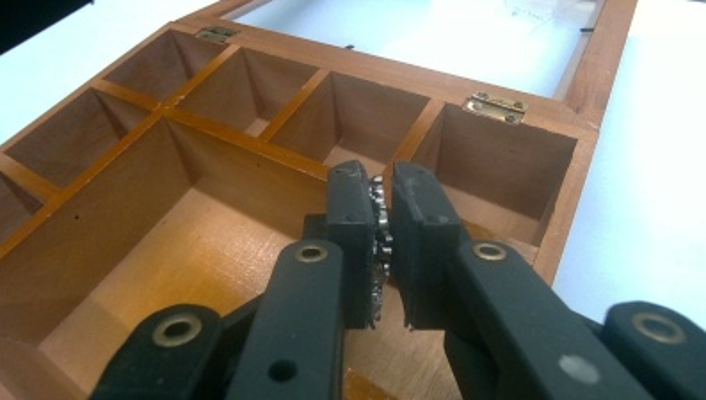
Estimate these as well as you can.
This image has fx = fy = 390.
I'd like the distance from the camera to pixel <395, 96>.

189 millimetres.

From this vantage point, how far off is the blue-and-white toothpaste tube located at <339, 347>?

Not visible.

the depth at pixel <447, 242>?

79 millimetres.

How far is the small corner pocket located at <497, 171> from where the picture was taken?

188 millimetres.

